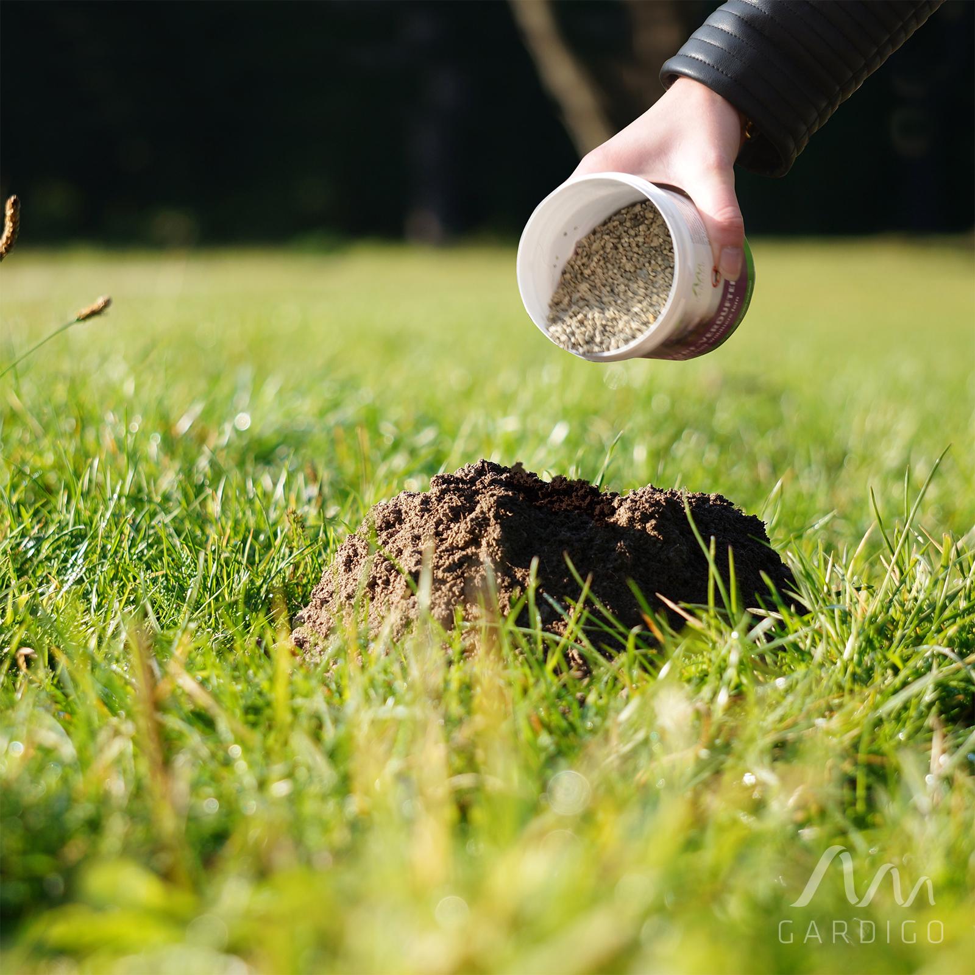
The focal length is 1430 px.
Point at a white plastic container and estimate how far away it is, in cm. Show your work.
Position in the image: (693, 266)
Endpoints: (531, 216), (740, 319)
Size in the image = sqrt((740 - 531)^2 + (319 - 216)^2) = 233 px
True size: about 12.0 cm
Depth = focal length * true size / size in the image = 1430 * 12.0 / 233 = 73.6 cm
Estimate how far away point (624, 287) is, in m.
0.786
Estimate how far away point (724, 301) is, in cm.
73.1
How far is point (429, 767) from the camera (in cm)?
53.7
